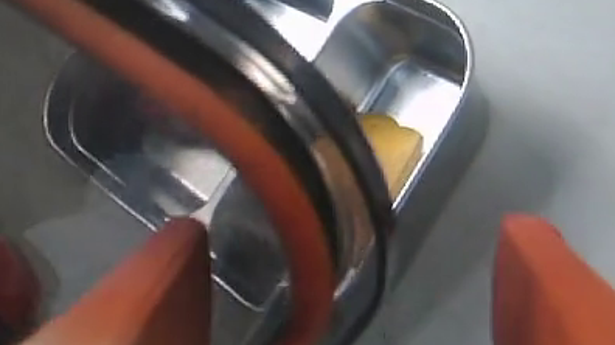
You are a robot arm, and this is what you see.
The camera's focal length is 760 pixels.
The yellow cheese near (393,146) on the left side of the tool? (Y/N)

N.

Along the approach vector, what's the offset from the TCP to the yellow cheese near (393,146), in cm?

21.5 centimetres.

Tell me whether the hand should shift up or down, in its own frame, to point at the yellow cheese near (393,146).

Down.

